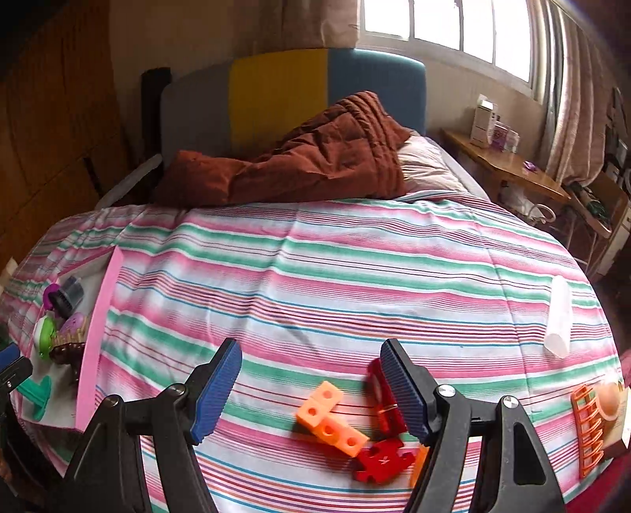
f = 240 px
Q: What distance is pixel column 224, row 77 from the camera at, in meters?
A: 0.651 m or so.
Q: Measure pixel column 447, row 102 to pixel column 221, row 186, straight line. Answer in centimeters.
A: I'd say 113.7 cm.
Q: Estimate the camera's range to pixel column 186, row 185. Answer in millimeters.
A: Approximately 369 mm.
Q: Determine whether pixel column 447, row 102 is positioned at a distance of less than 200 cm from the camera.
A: yep
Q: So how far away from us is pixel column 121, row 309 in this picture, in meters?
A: Around 0.259 m.
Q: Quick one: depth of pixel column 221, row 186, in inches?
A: That's 14.9 in.
